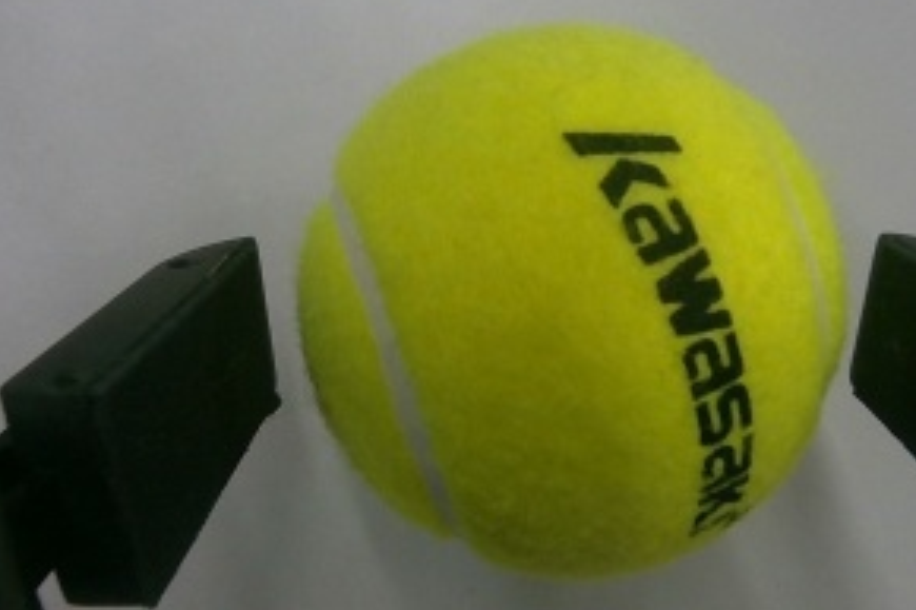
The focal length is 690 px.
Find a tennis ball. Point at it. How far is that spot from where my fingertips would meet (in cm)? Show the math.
Where the fingertips would meet: at (568, 324), depth ~ 11.2 cm
Tennis ball: at (573, 289), depth ~ 5.9 cm
Ahead = object depth - fingertip depth = 5.9 - 11.2 = -5.3 cm
Right of the fingertips ~ -0.4 cm
Down from the fingertips ~ -0.6 cm
Total distance = sqrt(ahead**2 + right**2 + down**2) = sqrt((-5.3)**2 + (-0.4)**2 + (-0.6)**2) = 5.3 cm
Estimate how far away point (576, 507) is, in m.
0.063
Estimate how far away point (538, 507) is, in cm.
6.3
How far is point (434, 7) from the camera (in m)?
0.131
